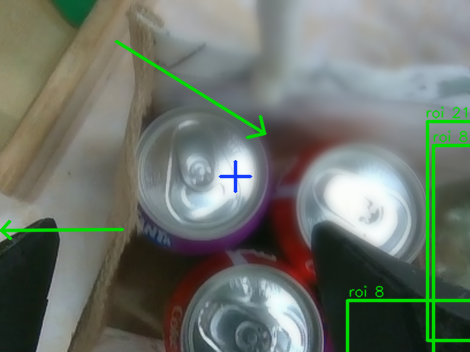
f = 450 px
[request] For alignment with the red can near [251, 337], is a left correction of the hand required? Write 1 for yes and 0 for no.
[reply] 0
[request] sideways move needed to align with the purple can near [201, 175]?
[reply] 0.6 cm right
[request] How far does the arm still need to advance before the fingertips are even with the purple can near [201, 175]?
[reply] 3.3 cm
